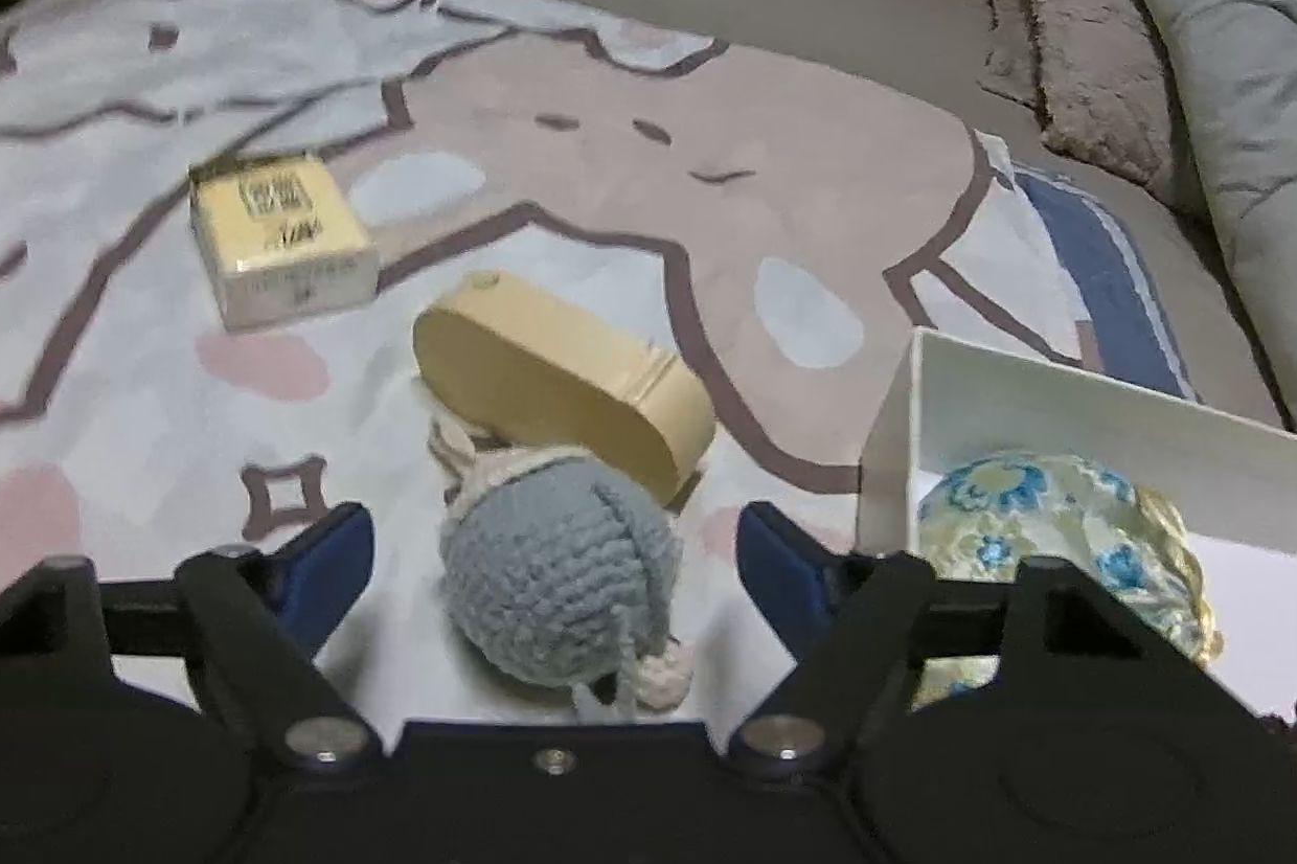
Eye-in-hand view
> From the camera, how far is the crocheted ball at (565,562)? Answer in mm. A rough figure will do. Reply in plain English.
Roughly 147 millimetres.
> Determine the physical width of the crocheted ball at (565,562). Answer in mm. A rough figure will do. Reply in plain English.
roughly 50 millimetres
> How far away from the viewer does the blue-and-gold floral pouch sit? Answer in mm. A rough figure will do. Reply in plain English.
The depth is 174 millimetres.
